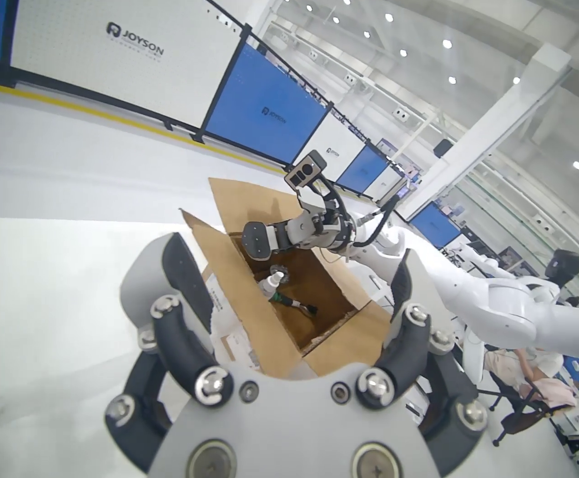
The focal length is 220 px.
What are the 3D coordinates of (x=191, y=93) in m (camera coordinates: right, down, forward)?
(-0.926, -1.371, 2.002)

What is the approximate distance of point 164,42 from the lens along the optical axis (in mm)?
1625

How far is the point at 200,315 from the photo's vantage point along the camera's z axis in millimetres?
89

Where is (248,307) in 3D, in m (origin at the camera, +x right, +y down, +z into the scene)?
(-0.058, 0.096, 0.307)

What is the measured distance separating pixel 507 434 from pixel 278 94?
4.32 meters

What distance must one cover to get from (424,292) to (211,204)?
1809 millimetres

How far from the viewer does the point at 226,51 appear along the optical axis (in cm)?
185.2

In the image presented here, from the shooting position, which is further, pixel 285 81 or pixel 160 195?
pixel 285 81

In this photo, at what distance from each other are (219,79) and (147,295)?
2541 millimetres

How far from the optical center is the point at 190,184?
1755 mm

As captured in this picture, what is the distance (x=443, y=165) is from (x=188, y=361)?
618.0 cm

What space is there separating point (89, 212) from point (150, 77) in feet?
4.64

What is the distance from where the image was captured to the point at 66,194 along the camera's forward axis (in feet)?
3.48

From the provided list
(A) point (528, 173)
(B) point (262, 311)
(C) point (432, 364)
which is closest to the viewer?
(C) point (432, 364)

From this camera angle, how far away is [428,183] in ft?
16.65

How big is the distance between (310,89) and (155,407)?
9.980ft

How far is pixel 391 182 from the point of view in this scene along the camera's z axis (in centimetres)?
511.0

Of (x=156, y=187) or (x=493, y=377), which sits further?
(x=493, y=377)

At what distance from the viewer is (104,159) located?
4.518 ft

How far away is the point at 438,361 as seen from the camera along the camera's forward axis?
0.241ft

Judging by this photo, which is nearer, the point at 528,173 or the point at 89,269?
the point at 89,269

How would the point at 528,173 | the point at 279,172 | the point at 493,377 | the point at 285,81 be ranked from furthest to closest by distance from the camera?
1. the point at 528,173
2. the point at 279,172
3. the point at 285,81
4. the point at 493,377

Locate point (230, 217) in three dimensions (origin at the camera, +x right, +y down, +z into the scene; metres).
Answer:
(-0.109, -0.041, 0.407)
